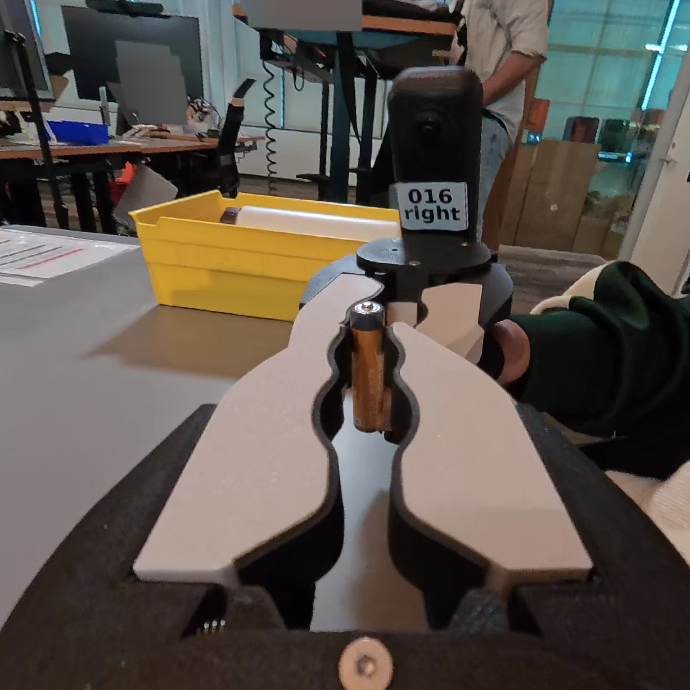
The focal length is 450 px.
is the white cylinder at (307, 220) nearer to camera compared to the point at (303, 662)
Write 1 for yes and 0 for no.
0
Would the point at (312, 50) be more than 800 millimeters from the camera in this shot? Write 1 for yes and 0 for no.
1
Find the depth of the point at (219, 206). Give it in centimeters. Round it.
67 centimeters
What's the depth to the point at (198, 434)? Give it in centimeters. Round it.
9 centimeters
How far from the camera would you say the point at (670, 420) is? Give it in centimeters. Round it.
34 centimeters
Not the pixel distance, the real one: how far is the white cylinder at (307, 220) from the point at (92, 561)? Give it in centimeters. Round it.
50 centimeters
